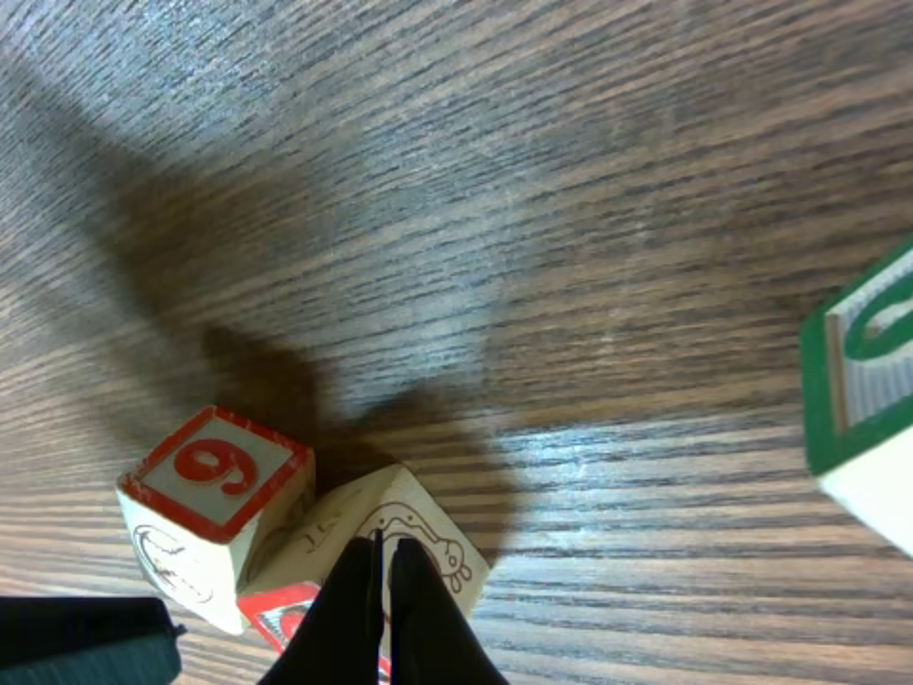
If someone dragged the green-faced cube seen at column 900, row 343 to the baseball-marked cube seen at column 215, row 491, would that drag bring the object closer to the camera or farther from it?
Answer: farther
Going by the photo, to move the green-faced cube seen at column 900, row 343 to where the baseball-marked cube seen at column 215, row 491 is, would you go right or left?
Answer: left
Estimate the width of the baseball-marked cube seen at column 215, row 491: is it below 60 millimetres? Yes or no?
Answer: Yes
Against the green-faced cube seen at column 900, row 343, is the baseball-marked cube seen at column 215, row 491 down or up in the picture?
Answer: down
